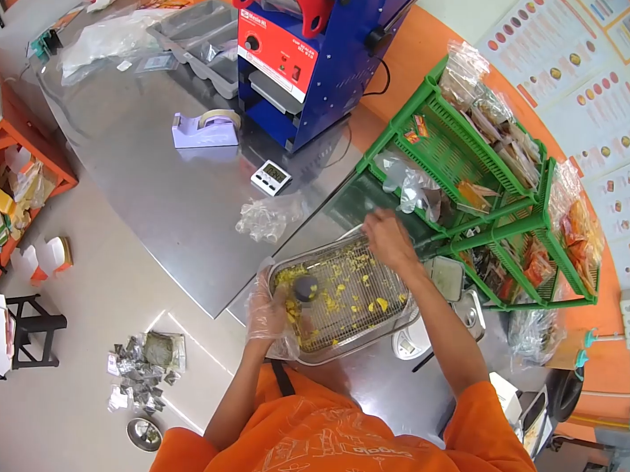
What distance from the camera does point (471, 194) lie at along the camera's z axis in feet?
1.66

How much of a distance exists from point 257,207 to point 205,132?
224mm

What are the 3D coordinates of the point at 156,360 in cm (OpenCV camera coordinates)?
(-81.5, 63.0, 113.2)

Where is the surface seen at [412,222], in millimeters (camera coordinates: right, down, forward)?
(261, -38, 706)

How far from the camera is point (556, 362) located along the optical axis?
618 millimetres

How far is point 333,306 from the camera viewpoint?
1.842 ft

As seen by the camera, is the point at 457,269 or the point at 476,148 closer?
the point at 476,148

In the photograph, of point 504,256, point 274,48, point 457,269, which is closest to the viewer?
point 274,48

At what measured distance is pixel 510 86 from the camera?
465 millimetres

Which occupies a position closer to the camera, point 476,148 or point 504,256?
point 476,148

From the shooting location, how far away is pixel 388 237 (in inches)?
18.72

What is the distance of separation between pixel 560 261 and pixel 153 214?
0.89 metres

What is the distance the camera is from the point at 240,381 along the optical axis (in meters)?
0.39

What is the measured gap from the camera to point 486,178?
1.897 feet

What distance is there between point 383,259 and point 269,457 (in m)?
0.37

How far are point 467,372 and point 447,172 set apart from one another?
419 mm

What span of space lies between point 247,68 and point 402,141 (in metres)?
0.37

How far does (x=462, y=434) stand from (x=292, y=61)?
614 millimetres

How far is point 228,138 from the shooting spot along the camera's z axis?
59.6 centimetres

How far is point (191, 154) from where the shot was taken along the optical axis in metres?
0.65

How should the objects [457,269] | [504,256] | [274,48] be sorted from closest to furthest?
1. [274,48]
2. [504,256]
3. [457,269]

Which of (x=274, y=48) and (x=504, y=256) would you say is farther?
(x=504, y=256)

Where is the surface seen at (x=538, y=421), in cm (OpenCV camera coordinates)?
(91.4, 72.2, 61.9)
